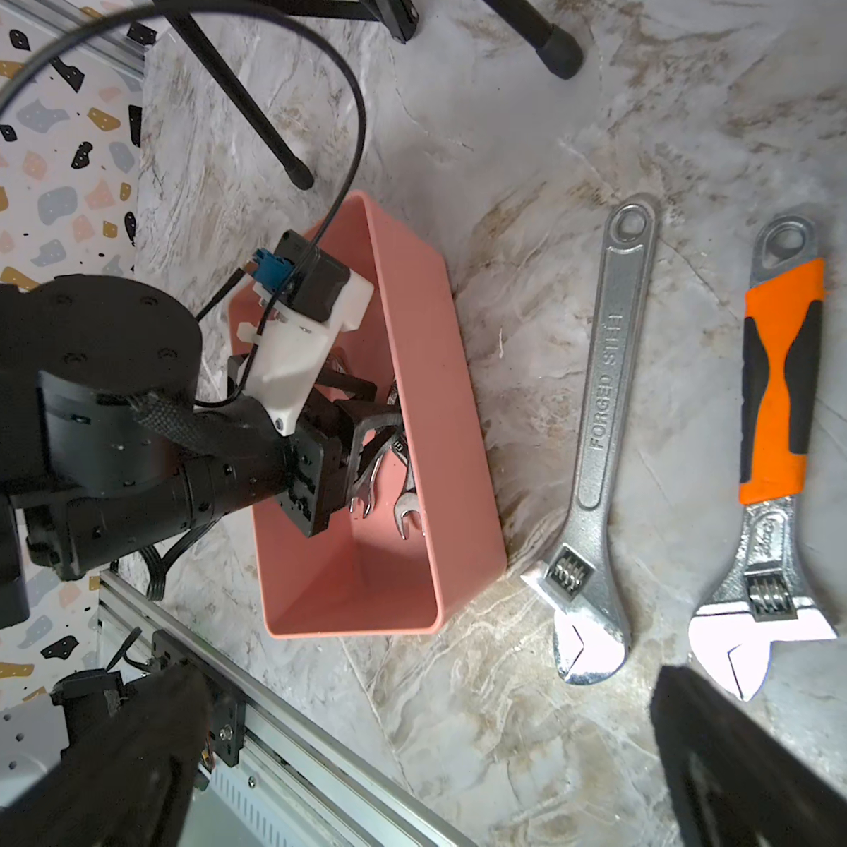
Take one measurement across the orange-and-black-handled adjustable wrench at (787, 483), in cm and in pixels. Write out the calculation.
Physical span ≈ 17.7 cm
Opposite edges: (750, 698), (823, 277)
Apparent span = sqrt((823 - 750)^2 + (698 - 277)^2) = 427 px
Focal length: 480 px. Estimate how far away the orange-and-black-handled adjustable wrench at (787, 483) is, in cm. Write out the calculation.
Depth = focal length * physical span / apparent span = 480 * 17.7 / 427 = 19.9 cm
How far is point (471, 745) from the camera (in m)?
0.317
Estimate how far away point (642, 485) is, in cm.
25.5
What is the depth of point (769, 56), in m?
0.223
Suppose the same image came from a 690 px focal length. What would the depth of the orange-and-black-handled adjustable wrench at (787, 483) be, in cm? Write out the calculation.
Depth = focal length * physical span / apparent span = 690 * 17.7 / 427 = 28.6 cm
